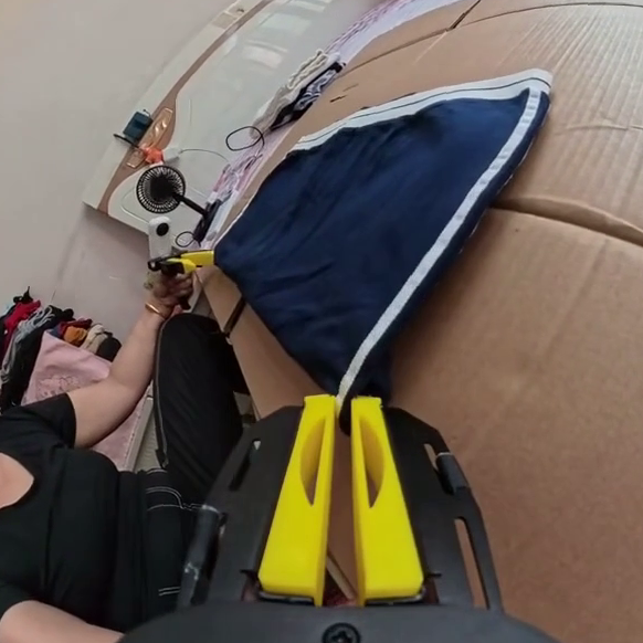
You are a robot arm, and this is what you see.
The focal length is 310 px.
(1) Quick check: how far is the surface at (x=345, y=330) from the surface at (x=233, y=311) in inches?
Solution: 21.5
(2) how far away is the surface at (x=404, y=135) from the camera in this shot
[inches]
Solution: 19.4
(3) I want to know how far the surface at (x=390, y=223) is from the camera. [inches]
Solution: 15.7
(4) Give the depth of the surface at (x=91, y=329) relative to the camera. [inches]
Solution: 86.9
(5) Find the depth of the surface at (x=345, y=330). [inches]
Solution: 14.7
